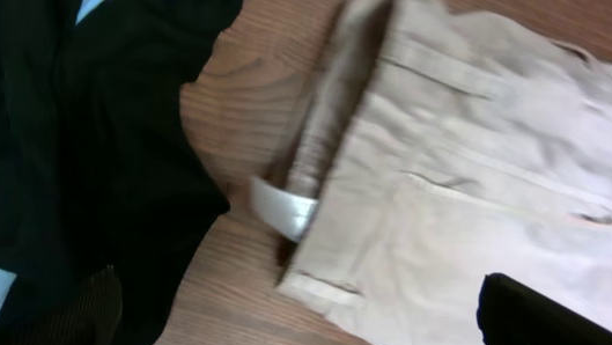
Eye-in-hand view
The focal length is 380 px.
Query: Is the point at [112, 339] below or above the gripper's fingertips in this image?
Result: below
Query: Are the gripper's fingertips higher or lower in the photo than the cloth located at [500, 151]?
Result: lower
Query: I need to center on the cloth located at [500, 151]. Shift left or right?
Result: right
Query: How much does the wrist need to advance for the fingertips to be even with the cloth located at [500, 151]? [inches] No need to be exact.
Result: 8
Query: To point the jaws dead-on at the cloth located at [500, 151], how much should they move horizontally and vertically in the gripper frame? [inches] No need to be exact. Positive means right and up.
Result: 6, -2
